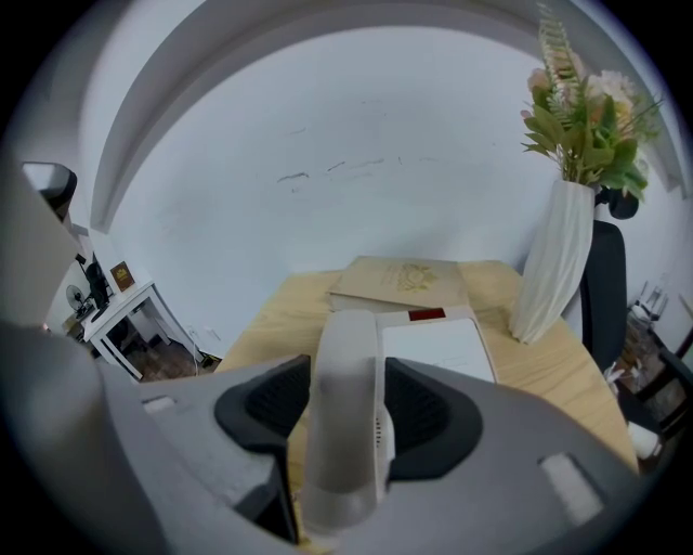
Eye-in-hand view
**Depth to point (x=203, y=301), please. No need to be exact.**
65 centimetres.

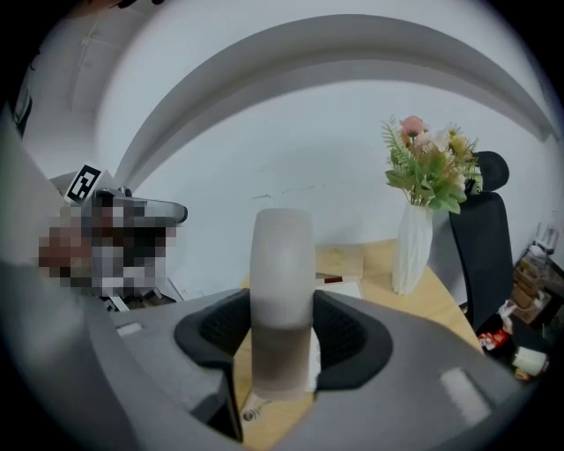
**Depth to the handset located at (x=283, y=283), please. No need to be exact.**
10 centimetres.

